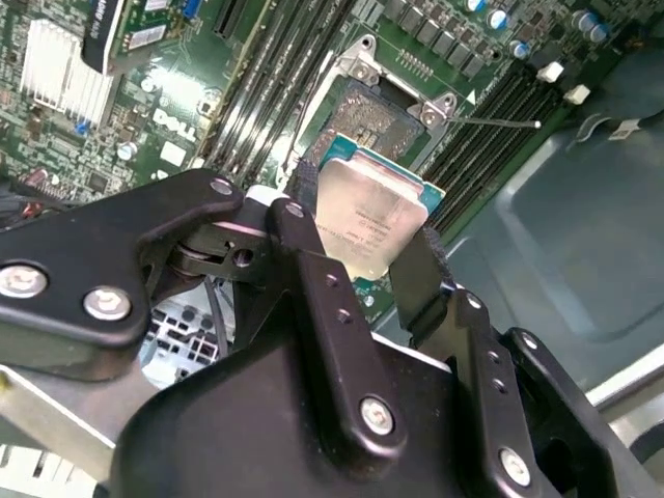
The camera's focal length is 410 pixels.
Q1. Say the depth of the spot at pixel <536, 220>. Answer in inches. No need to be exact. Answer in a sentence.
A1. From the lens, the spot at pixel <536, 220> is about 9 inches away.

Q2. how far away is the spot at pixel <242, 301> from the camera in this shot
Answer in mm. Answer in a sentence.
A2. From where the picture was taken, the spot at pixel <242, 301> is about 107 millimeters away.

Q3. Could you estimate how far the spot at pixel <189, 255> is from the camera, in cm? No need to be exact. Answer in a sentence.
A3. The spot at pixel <189, 255> has a depth from the camera of 10 centimeters.

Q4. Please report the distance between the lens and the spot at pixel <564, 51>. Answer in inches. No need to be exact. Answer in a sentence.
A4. The spot at pixel <564, 51> is at a depth of 8 inches.

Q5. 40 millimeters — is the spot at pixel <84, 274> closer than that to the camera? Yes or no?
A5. No.

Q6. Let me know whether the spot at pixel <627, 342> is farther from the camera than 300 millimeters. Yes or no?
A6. No.

